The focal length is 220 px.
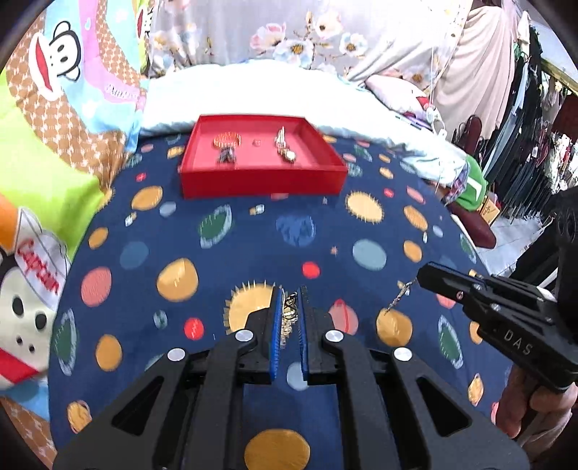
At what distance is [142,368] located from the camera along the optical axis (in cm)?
13.9

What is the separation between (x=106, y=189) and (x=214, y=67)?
37.36 inches

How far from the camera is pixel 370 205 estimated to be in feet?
1.15

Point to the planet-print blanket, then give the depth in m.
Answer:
[217, 253], 0.239 m

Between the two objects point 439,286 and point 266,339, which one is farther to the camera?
point 439,286

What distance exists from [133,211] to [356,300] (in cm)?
31.3

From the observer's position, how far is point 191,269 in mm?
219

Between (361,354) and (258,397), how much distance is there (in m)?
0.14

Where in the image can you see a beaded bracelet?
[227,138]

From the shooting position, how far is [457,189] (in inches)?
31.89

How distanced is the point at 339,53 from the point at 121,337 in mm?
1436

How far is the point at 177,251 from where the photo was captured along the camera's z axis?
0.23 metres

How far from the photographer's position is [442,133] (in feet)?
2.29

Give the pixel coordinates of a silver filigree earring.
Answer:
(289, 311)

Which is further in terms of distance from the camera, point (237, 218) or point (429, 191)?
point (429, 191)

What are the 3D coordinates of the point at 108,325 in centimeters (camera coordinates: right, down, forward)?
(-18.0, 9.1, 15.3)

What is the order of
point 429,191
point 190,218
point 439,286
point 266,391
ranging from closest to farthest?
point 439,286 → point 266,391 → point 190,218 → point 429,191

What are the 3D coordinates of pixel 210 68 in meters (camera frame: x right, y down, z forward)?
(-0.390, -0.820, 0.816)

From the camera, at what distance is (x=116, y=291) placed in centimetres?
17.9

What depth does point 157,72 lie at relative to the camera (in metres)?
0.78

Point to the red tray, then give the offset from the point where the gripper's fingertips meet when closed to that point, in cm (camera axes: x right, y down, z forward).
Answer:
(260, 181), offset (-3.9, -10.8, 16.6)
